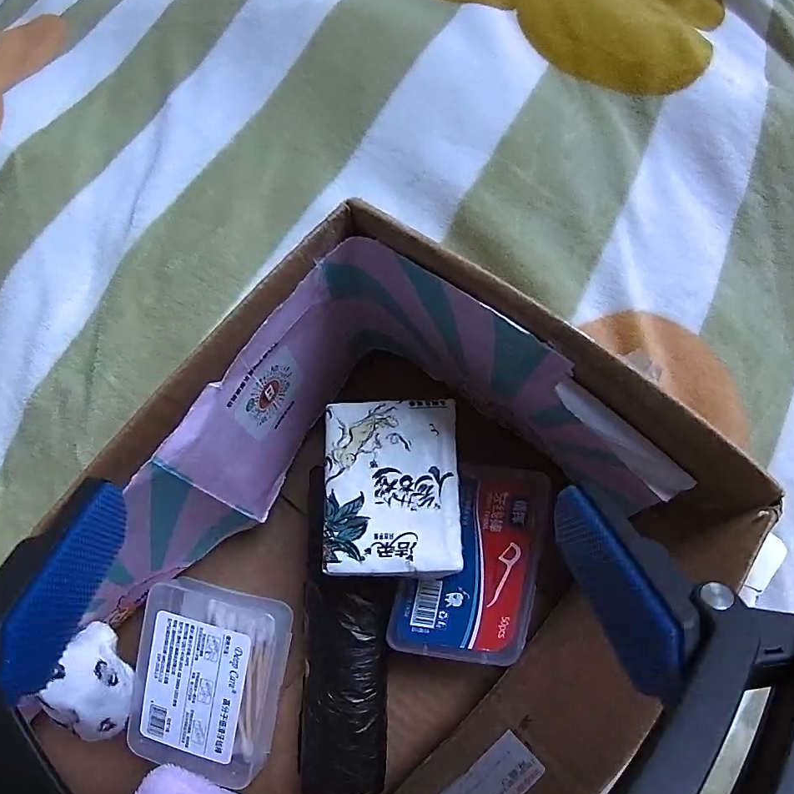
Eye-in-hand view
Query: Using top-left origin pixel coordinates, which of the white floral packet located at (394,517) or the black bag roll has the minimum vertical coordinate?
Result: the white floral packet
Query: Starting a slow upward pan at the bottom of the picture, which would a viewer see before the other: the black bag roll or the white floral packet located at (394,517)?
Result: the black bag roll
